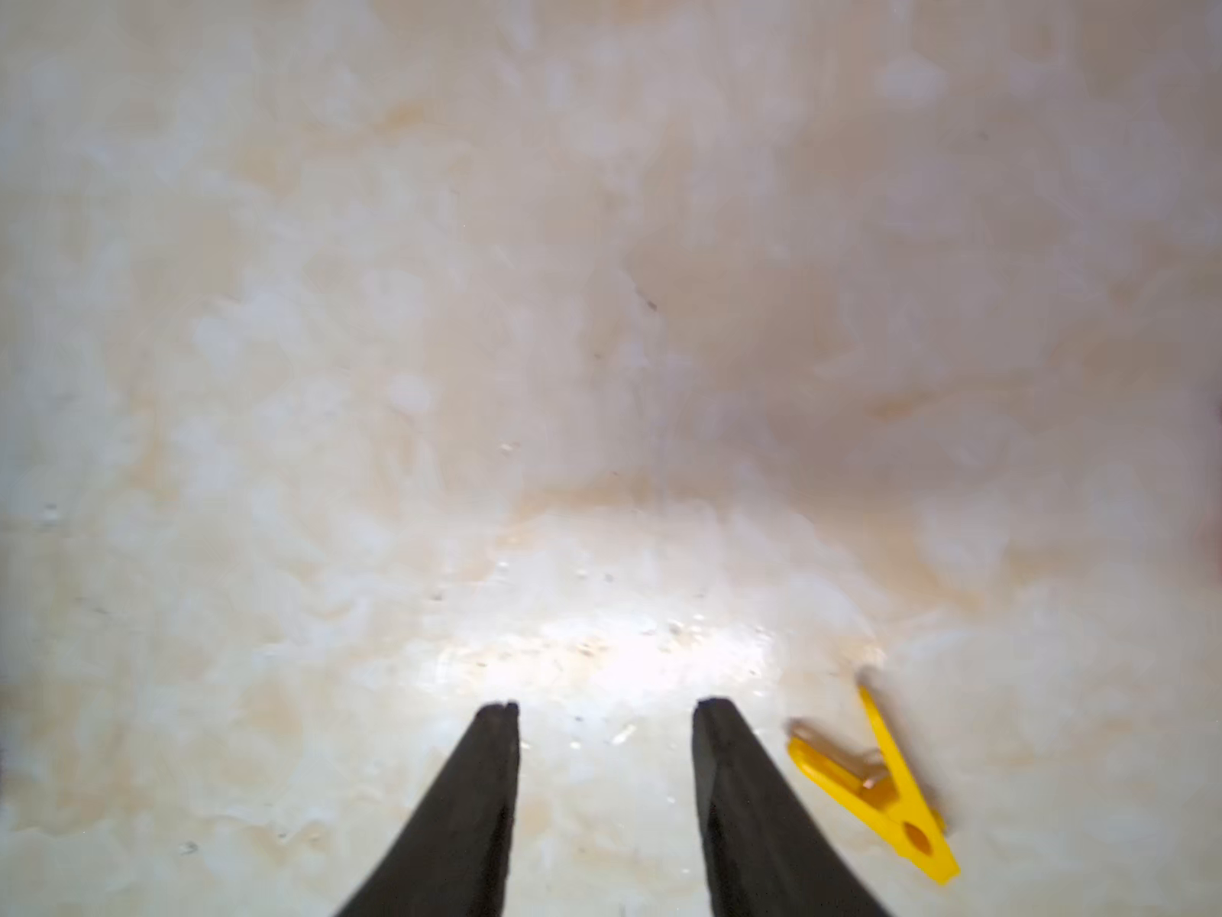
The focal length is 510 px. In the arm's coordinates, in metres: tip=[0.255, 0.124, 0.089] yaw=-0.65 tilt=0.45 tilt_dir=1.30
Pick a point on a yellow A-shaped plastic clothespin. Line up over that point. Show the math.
Yellow A-shaped plastic clothespin: at (884, 784)
Spot straight below the gripper: (656, 603)
Gap right in the image ≈ 0.072 m
Gap up in the image ≈ -0.051 m
Image right, in the arm's axes = (cos(yaw), sin(yaw)) = (cos(-0.65), sin(-0.65)) = (0.796, -0.605)
Image up, in the arm's axes = (-sin(yaw), cos(yaw)) = (0.605, 0.796)
Move = gap right × image right + gap up × image up = 0.072 × (0.796, -0.605) + (-0.051) × (0.605, 0.796) = (0.026, -0.084) m
Goal = tip + move = (0.255, 0.124) + (0.026, -0.084) = (0.281, 0.040) m
Length of the move = √(0.026² + (-0.084)²) = 0.088 m
Lined up already (within 0.02 m)? 0.088 ≥ 0.02, so no
